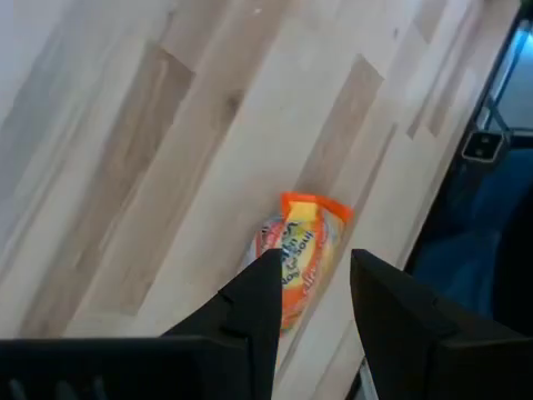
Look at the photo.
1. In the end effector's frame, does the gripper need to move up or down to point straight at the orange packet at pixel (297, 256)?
down
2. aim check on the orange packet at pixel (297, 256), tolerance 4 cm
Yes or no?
no
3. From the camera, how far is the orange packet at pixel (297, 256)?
32 cm
